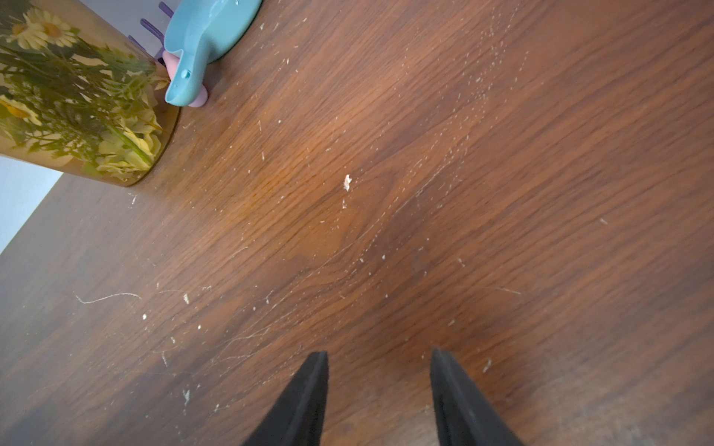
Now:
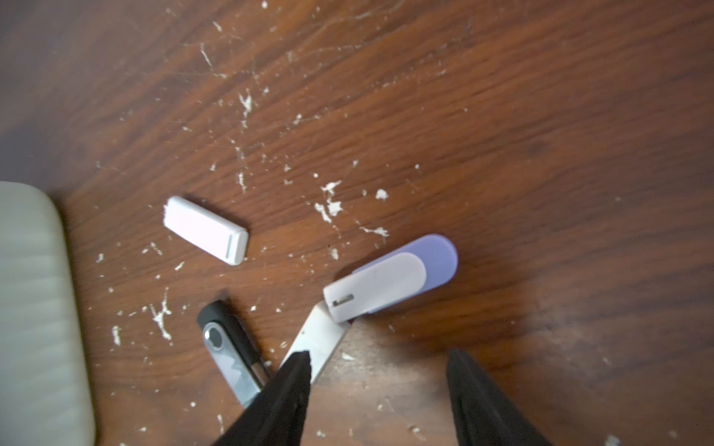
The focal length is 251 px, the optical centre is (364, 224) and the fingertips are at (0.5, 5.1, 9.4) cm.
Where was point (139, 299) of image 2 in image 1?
out of view
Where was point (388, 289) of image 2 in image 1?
out of view
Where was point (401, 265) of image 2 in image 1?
out of view
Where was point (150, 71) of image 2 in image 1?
[130, 370]
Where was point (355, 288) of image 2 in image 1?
out of view
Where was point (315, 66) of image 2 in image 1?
[226, 369]
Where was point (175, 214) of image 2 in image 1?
out of view
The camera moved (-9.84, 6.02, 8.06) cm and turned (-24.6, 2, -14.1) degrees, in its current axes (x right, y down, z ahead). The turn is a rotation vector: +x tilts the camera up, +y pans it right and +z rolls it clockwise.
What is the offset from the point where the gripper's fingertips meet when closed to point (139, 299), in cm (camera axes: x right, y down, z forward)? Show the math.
Same point in image 1: out of view, so can't triangulate
Depth: about 18.4 cm
Right of the camera: about -16.6 cm
Down from the camera: about 5.2 cm
From the fingertips = (right, down, depth) - fingertips = (-16.6, 5.2, 18.4) - (0.5, 5.1, 9.4) = (-17.1, 0.1, 9.0) cm
Between the fingers? no
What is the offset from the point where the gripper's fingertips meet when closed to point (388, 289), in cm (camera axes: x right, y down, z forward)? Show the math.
Same point in image 1: out of view, so can't triangulate
Depth: about 10.5 cm
Right of the camera = (x - centre x) * depth / focal length = (388 - 364) * 10.5 / 251 = 1.0 cm
Down from the camera = (y - centre y) * depth / focal length = (289 - 224) * 10.5 / 251 = 2.7 cm
From the fingertips = (right, down, depth) - fingertips = (1.0, 2.7, 10.5) - (0.5, 5.1, 9.4) = (0.5, -2.4, 1.1) cm
Between the fingers? no
